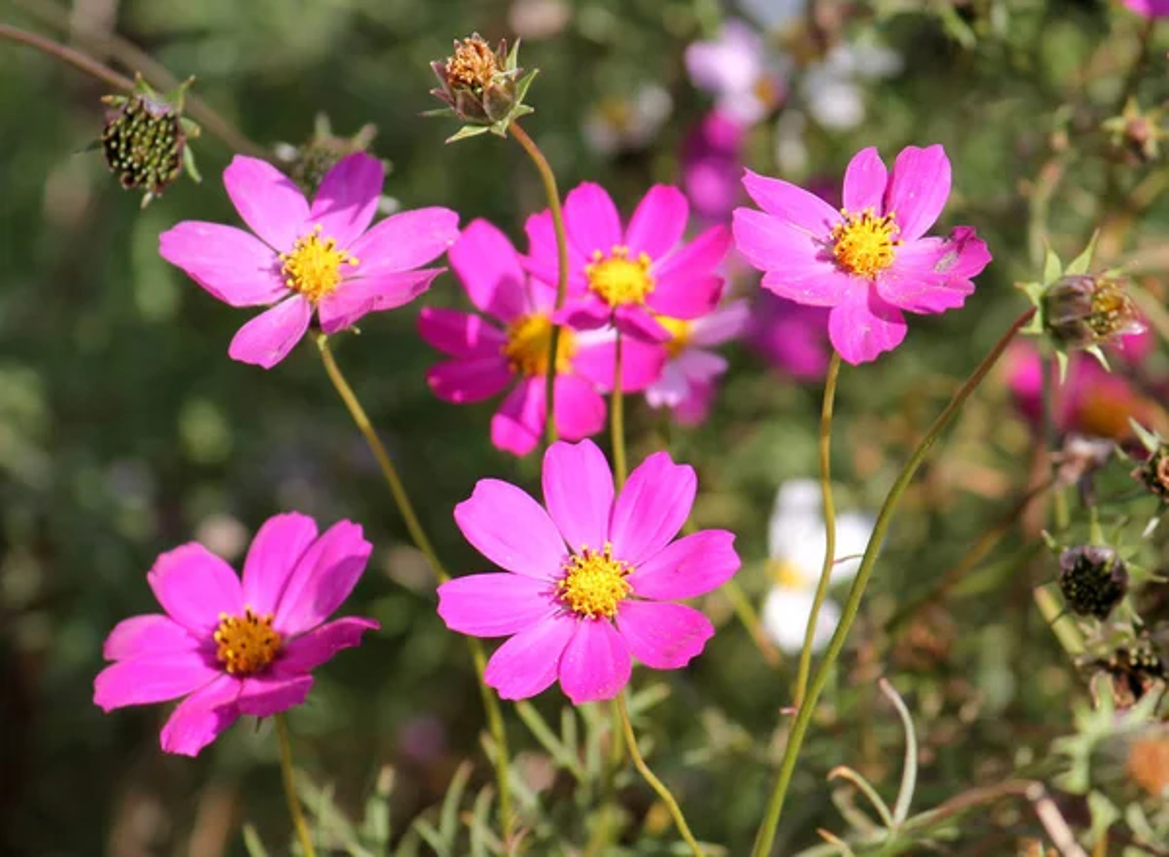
<question>Need depth of the flower bud seen at (1088,310) from the camera. Round it.</question>
<answer>17 inches</answer>
<question>Need depth of the pink petal seen at (152,678) from the camera. Round it.</question>
<answer>18 inches</answer>
<question>Need depth of the pink cosmos flower seen at (587,573) from the camera. Round it.</question>
<answer>18 inches</answer>
<question>Need depth of the white blurred flower seen at (807,563) from the camera. Round it.</question>
<answer>29 inches</answer>
<question>Need depth of the spot at pixel (778,334) from the camera. Round it.</question>
<answer>30 inches</answer>
<question>Need depth of the flower center disc seen at (314,265) from the camera. Round it.</question>
<answer>19 inches</answer>
